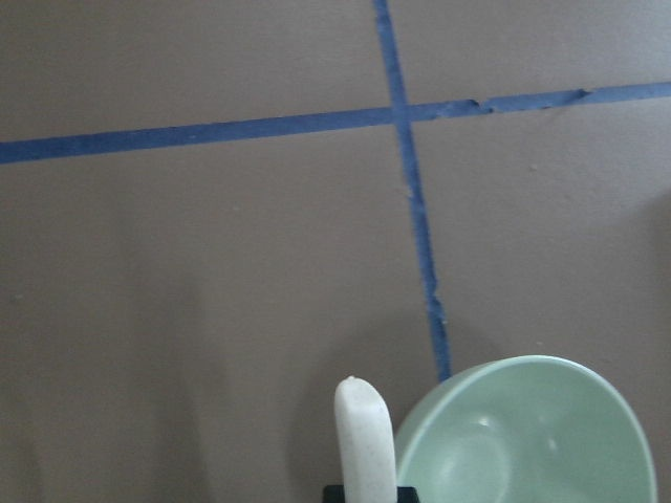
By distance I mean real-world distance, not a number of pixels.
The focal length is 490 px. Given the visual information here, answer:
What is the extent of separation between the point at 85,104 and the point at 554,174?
10.32 inches

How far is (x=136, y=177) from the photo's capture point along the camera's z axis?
0.23 m

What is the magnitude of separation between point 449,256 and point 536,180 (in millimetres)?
76

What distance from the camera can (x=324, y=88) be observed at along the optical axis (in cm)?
26.4

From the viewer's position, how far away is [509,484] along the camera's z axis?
10.28 inches

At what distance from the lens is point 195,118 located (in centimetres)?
24.5

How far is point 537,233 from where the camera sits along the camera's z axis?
291 millimetres

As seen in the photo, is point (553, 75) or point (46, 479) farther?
point (553, 75)

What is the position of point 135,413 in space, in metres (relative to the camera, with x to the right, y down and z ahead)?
(-0.092, 0.073, 0.224)

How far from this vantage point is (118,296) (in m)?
0.23

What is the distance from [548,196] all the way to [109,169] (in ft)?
0.80

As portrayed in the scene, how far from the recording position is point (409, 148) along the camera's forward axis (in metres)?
0.27

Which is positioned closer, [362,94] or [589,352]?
[362,94]

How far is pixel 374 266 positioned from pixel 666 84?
247mm

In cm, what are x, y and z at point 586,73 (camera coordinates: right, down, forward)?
(16.1, -11.6, 31.2)

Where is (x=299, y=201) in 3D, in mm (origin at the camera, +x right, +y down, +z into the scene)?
(-19, -27, 254)

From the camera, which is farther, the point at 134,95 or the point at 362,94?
the point at 362,94

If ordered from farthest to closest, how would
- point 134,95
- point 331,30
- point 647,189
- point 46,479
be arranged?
point 647,189, point 331,30, point 134,95, point 46,479

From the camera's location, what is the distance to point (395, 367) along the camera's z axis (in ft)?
0.85

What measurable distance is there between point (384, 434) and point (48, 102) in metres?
0.21

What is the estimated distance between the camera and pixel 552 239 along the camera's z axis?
29.3cm

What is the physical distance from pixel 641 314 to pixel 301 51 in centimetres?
26.0

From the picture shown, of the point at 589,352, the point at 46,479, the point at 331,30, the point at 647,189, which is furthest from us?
the point at 647,189
